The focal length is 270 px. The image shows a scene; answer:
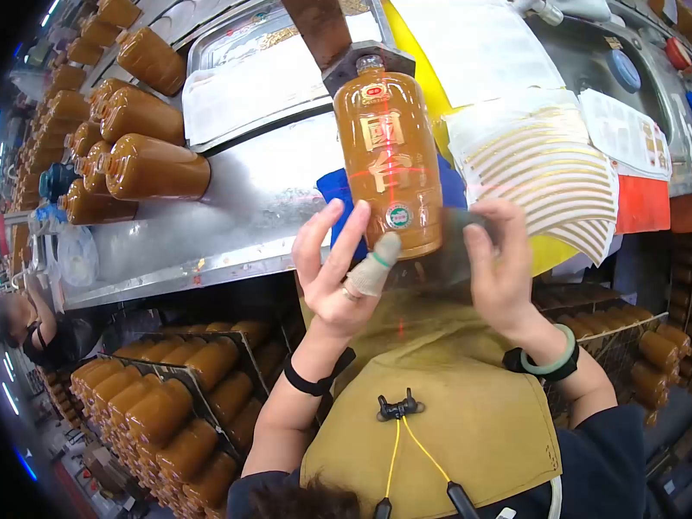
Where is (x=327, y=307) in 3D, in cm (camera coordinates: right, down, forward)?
(-1.7, 4.3, 23.3)

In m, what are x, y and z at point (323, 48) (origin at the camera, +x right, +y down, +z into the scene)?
(-0.027, -0.188, 0.183)

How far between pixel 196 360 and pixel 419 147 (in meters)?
0.632

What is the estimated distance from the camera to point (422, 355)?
0.298 meters

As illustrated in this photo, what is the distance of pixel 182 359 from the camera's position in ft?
1.751

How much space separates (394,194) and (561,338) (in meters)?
0.247

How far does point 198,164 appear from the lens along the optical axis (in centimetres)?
35.2

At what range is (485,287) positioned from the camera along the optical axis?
21.6cm

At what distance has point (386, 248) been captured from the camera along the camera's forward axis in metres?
0.214

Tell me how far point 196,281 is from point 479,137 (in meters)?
0.472

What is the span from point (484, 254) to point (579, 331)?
2.206 feet

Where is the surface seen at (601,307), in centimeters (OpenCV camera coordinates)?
(91.5, 18.8, 61.8)

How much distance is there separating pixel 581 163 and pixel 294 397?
51.1 centimetres

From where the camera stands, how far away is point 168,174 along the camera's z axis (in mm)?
333

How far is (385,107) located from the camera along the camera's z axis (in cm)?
17.9

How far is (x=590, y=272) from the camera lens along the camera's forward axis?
899 mm

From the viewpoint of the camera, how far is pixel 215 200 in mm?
371

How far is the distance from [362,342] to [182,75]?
568mm
